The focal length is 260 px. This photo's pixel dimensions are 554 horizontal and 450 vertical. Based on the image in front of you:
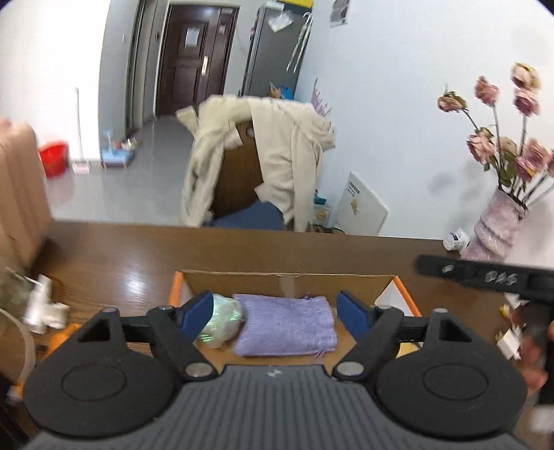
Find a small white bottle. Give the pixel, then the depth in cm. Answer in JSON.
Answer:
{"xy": [457, 239], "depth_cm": 60.6}

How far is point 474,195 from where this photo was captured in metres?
0.648

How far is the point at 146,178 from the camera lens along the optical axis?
2081 millimetres

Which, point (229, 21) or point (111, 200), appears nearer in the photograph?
point (111, 200)

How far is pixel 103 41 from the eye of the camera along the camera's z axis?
1412mm

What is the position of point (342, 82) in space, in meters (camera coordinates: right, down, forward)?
(0.451, -1.009, 1.513)

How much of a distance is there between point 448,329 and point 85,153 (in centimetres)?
287.2

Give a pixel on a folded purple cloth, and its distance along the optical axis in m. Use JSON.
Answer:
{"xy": [285, 325], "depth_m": 0.311}

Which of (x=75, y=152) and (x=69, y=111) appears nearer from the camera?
(x=69, y=111)

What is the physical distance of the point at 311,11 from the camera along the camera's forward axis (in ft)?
6.474

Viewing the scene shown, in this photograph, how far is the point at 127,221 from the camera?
157.7 cm

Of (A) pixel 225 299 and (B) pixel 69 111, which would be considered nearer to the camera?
(A) pixel 225 299

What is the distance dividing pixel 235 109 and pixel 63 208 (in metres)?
1.674

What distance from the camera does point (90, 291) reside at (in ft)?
1.026

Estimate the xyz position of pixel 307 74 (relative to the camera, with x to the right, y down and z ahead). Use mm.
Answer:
(303, -1508, 2167)

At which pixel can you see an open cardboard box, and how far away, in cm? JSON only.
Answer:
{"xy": [287, 277], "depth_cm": 34.3}

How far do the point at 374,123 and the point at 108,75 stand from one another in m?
2.440

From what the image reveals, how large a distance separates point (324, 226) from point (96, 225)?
1375 mm

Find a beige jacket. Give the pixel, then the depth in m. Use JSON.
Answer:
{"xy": [262, 162], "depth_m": 0.935}

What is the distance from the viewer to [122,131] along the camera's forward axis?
2581 mm

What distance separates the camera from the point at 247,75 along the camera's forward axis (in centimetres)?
236.6
